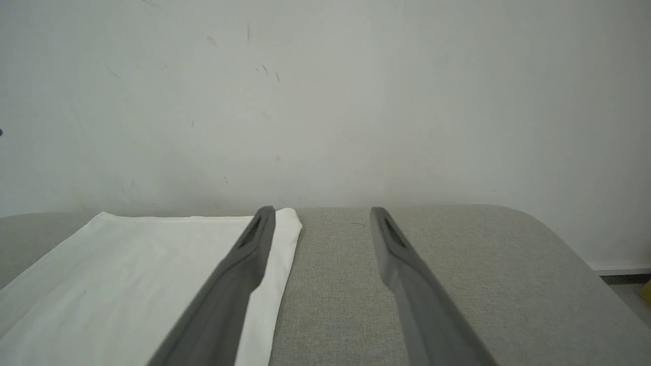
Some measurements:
[request] What is the distance between the camera and the point at <376, 58>? [cm] Number only.
[reply] 39.0
[request] depth from camera for the point at <206, 22>
[cm] Number only.
[reply] 37.9
[request] Estimate depth: the point at <447, 20>. [cm] Number only.
[reply] 35.4
[request] Compute the depth of the point at <418, 91> in camera coordinates. [cm] Number only.
[reply] 41.2
[request] i need the depth for the point at <163, 93>
[cm] Number only.
[reply] 44.9
